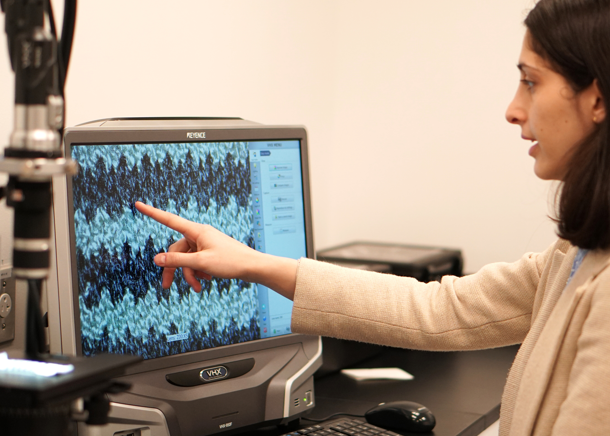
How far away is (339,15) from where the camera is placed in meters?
2.30

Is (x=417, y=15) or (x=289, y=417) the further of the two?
(x=417, y=15)

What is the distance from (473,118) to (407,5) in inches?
16.3

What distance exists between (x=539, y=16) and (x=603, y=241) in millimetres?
325

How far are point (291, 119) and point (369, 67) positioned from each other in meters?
0.40

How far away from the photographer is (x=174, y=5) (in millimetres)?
1591

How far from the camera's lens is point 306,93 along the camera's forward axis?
7.02ft

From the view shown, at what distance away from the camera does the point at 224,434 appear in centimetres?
119

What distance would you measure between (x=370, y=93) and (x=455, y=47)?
31cm

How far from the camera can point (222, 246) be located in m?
1.10

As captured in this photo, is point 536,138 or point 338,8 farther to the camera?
point 338,8

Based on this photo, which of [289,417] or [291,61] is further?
[291,61]

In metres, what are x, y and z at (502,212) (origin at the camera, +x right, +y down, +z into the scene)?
(0.60, -0.02, 2.15)

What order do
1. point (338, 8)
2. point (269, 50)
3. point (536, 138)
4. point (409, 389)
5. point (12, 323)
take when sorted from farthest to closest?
point (338, 8) → point (269, 50) → point (409, 389) → point (12, 323) → point (536, 138)

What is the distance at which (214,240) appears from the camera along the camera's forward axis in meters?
1.11

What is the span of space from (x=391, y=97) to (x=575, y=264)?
4.41 feet

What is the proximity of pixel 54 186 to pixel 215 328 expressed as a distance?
1.19 ft

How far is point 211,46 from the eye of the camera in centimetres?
171

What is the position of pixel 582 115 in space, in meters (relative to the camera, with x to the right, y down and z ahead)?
(0.38, -0.14, 0.95)

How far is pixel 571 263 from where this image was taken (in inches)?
41.1

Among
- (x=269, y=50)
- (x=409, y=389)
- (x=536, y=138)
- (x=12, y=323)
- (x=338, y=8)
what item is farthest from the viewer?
(x=338, y=8)

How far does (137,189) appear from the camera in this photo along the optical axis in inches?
45.0

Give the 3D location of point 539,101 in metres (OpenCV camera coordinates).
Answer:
(0.33, -0.16, 0.98)
